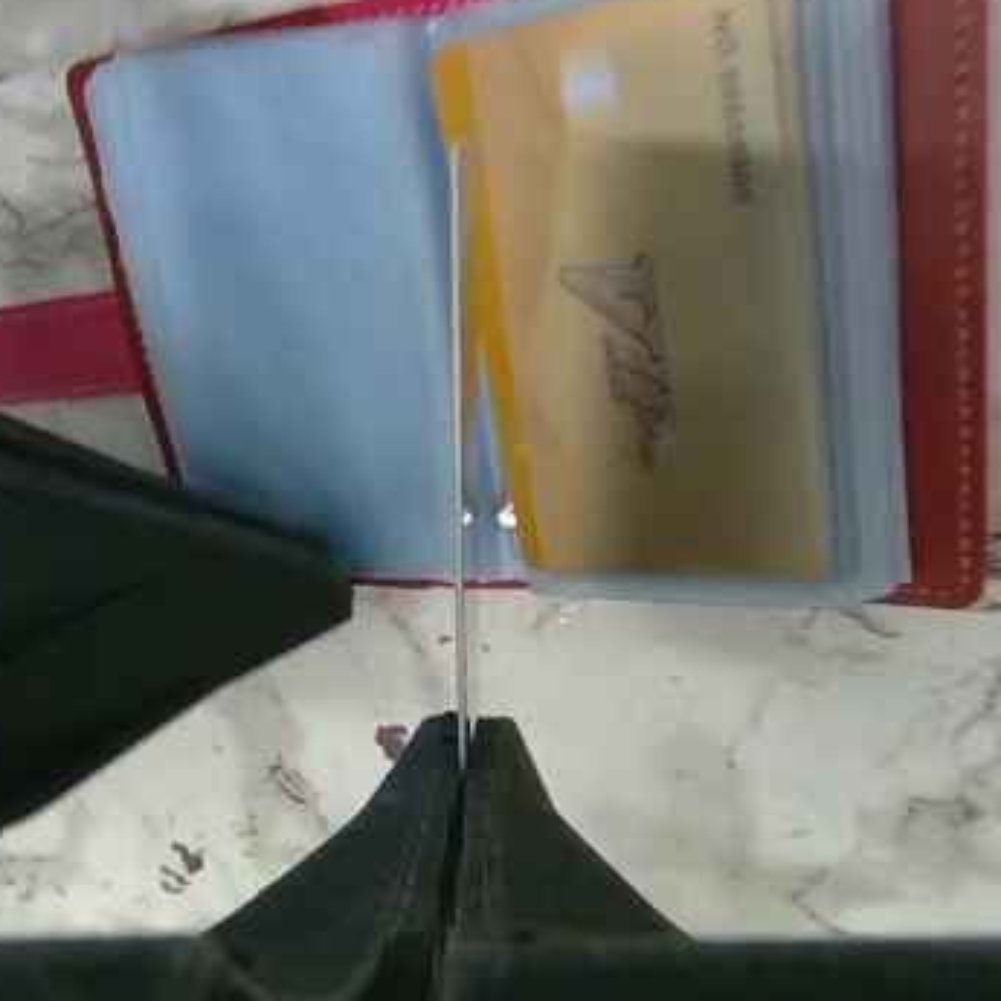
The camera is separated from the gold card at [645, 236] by 6.5 inches.
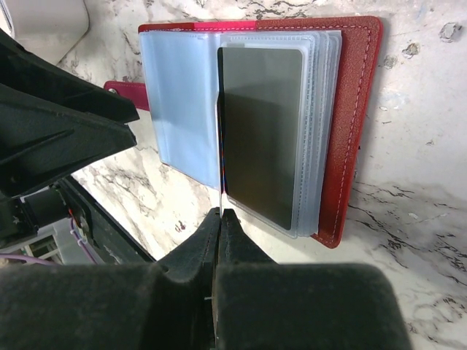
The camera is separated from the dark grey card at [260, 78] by 5.0 inches.
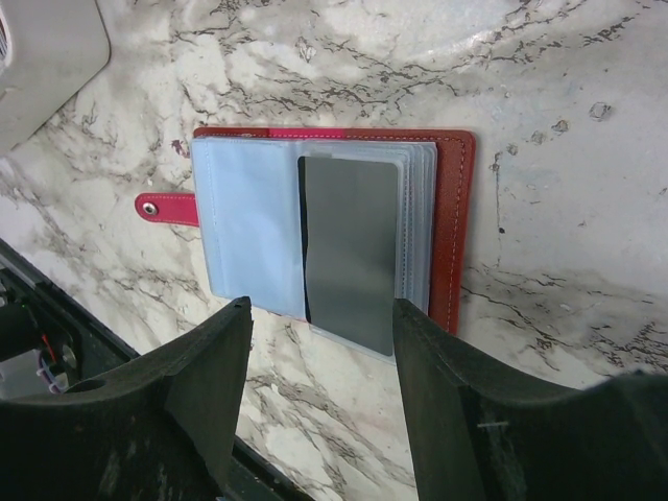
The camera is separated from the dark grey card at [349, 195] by 6.8 inches.
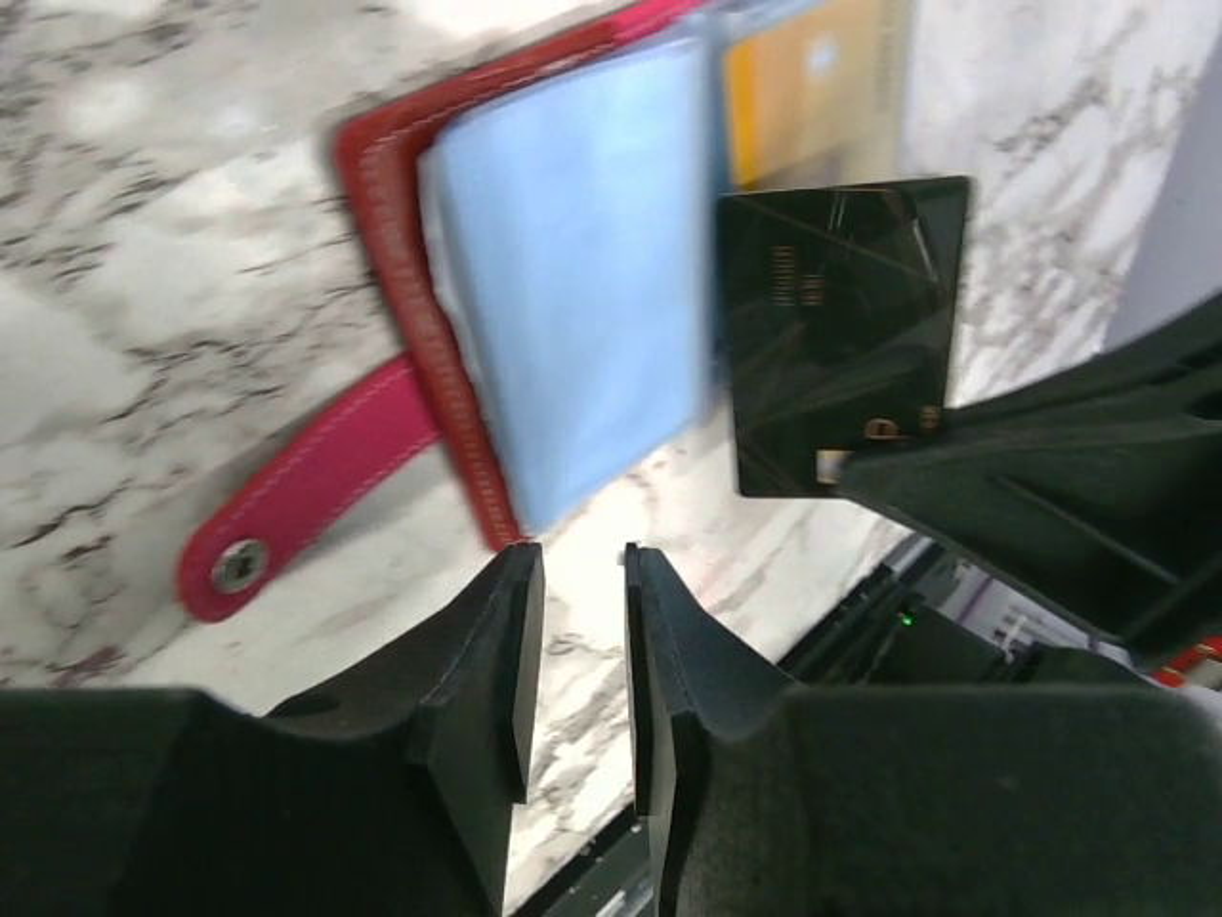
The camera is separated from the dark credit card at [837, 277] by 6.7 inches.
